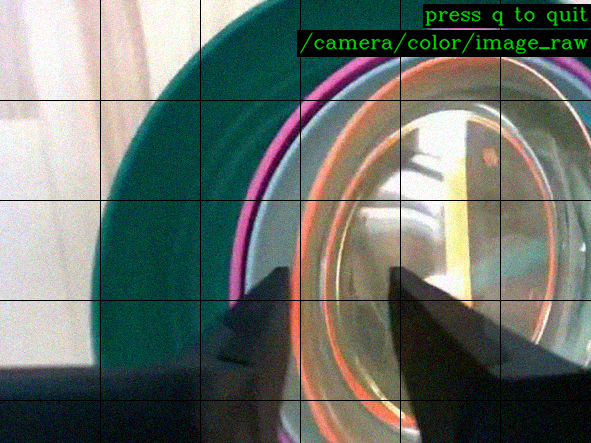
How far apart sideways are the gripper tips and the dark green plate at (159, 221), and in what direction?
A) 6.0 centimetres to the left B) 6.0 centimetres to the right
A
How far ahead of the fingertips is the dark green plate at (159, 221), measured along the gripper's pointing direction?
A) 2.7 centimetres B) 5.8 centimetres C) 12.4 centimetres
A
